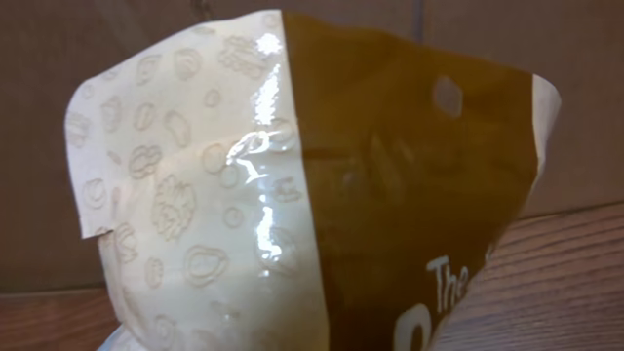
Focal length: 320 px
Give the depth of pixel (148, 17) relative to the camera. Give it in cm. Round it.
15
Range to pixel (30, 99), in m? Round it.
0.18
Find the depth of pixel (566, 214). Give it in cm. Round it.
28
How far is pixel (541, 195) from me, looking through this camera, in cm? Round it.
26
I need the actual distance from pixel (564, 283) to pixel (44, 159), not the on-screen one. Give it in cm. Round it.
39
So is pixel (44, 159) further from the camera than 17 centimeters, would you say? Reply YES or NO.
YES
